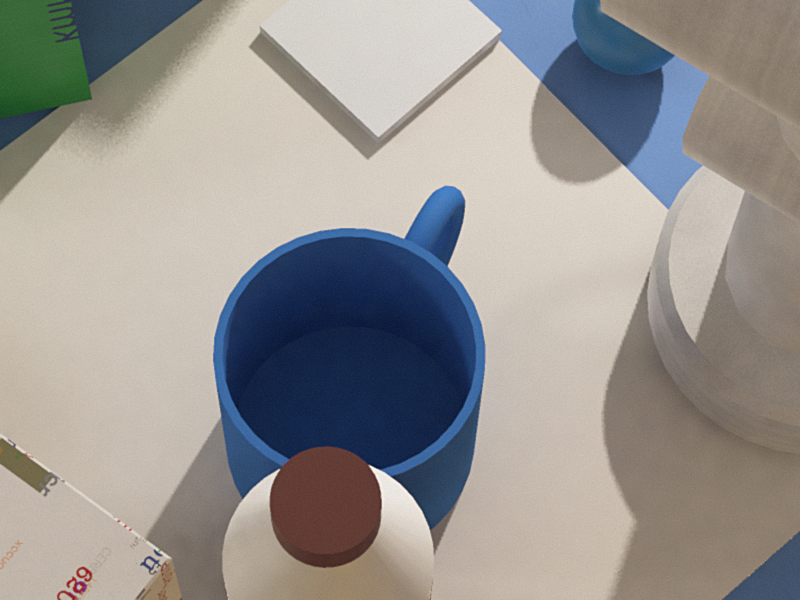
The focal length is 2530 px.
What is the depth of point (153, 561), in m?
0.641
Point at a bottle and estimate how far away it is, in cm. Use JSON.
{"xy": [328, 535], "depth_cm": 67.0}
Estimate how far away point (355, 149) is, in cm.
91.3
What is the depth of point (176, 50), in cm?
92.7
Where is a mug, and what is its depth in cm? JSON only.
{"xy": [357, 356], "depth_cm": 87.9}
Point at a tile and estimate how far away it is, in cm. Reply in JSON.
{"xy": [380, 51], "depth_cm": 92.2}
